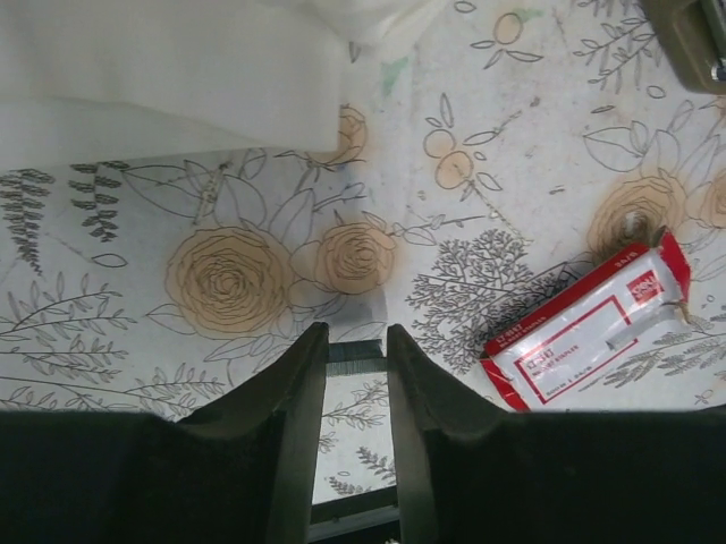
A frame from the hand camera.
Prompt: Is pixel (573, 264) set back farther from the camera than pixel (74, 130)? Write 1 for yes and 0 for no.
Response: 1

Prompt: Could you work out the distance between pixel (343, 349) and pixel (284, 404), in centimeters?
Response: 7.5 centimetres

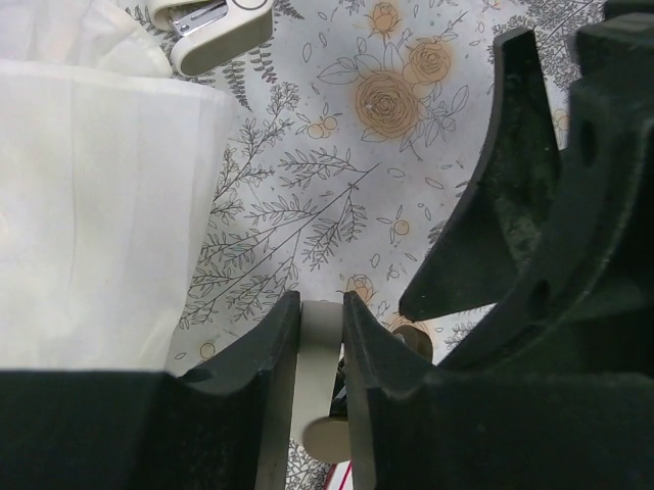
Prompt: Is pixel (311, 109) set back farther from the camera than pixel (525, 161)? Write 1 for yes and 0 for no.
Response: 1

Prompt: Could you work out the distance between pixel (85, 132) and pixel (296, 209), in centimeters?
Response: 11.1 centimetres

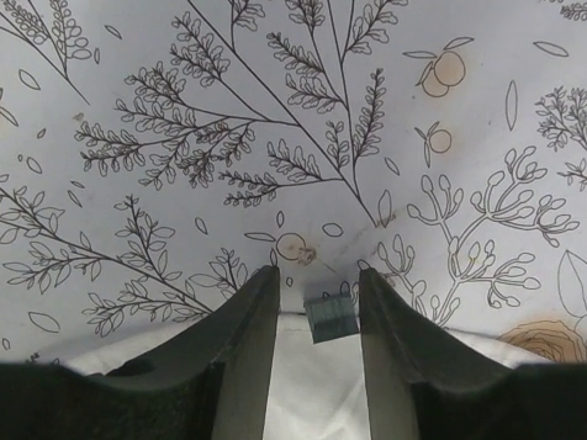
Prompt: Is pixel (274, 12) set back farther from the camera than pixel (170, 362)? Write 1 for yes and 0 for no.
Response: 1

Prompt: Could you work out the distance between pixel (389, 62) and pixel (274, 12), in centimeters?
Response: 3.4 centimetres

